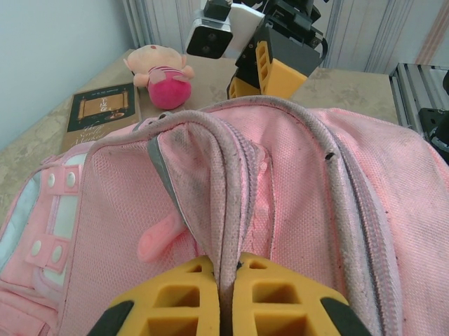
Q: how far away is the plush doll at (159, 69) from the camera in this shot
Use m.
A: 0.542 m.
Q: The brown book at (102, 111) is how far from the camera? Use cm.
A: 55.4 cm.
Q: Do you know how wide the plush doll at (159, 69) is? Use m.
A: 0.109 m.
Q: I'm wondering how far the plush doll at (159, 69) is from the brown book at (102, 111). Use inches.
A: 5.7 in.
